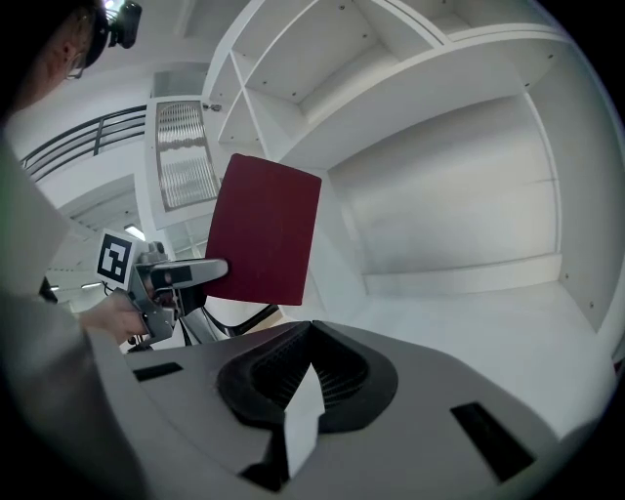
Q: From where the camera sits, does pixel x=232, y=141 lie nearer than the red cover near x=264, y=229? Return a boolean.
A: false
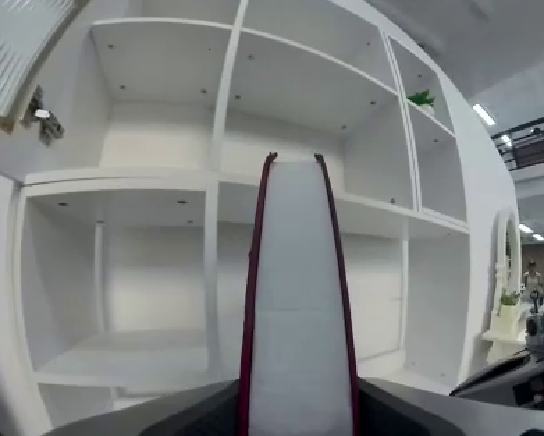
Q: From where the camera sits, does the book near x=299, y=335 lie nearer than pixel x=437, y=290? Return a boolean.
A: true
